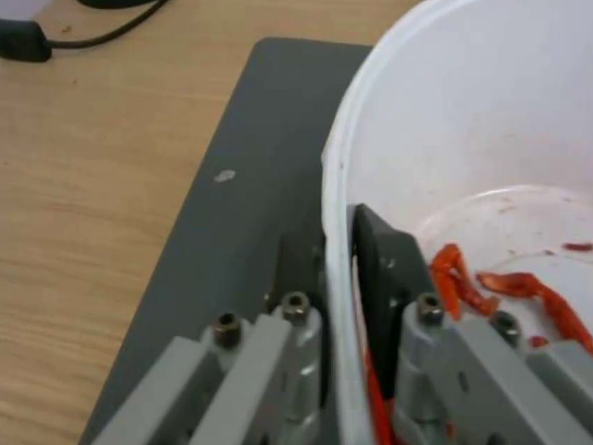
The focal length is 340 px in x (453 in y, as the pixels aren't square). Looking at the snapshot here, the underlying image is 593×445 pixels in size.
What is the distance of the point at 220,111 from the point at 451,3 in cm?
18.7

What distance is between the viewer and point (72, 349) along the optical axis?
18.5cm

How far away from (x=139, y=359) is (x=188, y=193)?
0.091 meters

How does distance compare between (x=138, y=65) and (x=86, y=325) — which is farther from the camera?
(x=138, y=65)

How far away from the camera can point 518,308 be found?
0.174 m

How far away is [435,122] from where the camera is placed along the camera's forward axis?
0.607 feet

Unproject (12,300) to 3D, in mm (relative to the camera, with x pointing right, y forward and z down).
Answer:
(-165, 204, 34)

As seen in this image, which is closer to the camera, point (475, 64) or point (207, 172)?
point (475, 64)

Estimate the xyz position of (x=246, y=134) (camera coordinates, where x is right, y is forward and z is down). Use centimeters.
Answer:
(-3.8, 26.9, -5.2)

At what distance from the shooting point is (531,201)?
0.206 meters

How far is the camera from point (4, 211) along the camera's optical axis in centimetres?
24.2

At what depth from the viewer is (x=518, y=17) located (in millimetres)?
168

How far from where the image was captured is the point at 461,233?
202mm

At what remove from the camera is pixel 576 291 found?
179mm

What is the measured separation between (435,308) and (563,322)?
0.416 feet

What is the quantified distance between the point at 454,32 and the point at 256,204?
138 mm

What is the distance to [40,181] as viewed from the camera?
257 millimetres

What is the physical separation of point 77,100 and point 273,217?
213 mm

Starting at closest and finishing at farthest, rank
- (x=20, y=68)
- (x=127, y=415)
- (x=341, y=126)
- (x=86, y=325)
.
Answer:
(x=127, y=415)
(x=341, y=126)
(x=86, y=325)
(x=20, y=68)

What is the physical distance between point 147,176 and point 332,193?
0.582 feet

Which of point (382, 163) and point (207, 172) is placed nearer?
point (382, 163)

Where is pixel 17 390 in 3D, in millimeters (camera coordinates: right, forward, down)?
(-140, 175, 63)

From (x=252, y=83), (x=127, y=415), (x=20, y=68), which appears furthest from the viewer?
(x=20, y=68)
